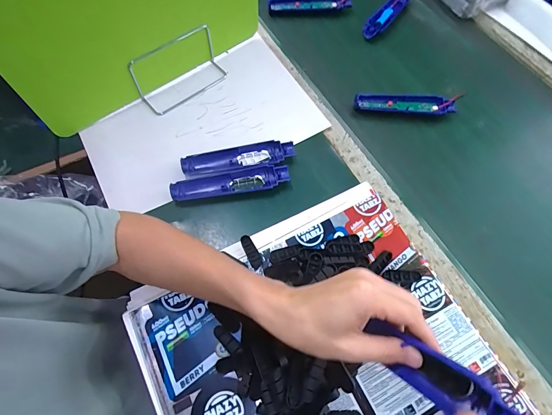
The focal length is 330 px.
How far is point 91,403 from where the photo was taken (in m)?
0.36

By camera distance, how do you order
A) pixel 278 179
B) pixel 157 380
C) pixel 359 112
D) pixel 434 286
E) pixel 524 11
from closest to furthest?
pixel 157 380, pixel 434 286, pixel 278 179, pixel 359 112, pixel 524 11

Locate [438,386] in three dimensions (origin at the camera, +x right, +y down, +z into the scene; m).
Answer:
(0.129, 0.141, 0.259)

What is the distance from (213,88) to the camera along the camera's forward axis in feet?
1.92

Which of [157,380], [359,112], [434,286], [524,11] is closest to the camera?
[157,380]

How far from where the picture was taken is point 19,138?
152.3 cm

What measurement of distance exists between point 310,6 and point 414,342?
0.67 meters

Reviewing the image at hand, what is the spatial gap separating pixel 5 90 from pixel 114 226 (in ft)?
5.07

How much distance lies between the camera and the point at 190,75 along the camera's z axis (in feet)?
1.94

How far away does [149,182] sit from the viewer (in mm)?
509

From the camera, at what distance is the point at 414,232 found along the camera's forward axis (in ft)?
1.57

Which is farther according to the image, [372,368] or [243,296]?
[372,368]

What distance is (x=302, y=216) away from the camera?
479 millimetres

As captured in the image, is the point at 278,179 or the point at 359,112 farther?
the point at 359,112

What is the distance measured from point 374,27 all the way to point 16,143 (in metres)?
1.66

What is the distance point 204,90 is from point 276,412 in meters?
0.50

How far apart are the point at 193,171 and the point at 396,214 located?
0.31 metres

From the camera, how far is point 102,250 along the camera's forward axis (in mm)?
336

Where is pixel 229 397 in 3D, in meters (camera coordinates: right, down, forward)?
(-0.053, 0.215, 0.372)

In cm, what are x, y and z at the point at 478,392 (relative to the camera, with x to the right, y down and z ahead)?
(14.9, 13.7, 24.2)

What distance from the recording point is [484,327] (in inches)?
16.78

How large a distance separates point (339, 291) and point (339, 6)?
2.115 ft
